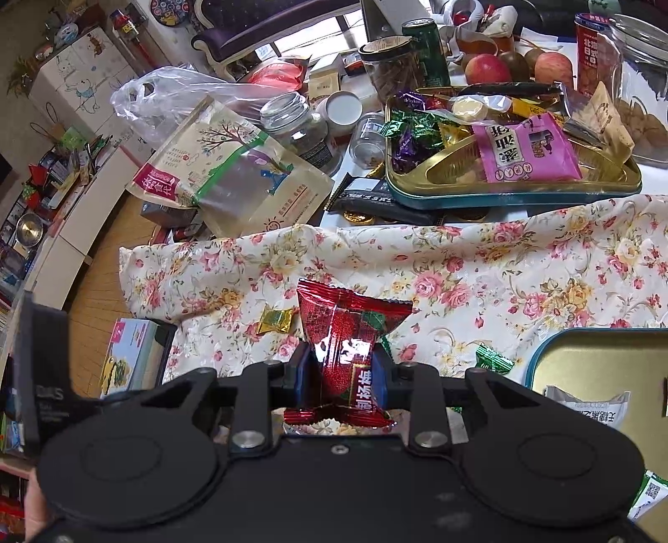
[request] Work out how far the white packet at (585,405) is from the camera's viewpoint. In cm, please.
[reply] around 16.0cm
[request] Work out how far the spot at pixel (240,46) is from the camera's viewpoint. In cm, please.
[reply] around 167.4cm
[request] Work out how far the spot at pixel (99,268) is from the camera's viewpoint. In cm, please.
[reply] around 132.5cm
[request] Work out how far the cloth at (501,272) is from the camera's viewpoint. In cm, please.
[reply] around 26.5cm
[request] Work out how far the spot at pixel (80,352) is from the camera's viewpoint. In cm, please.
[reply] around 103.1cm
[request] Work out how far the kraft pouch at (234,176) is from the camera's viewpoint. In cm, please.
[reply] around 33.8cm
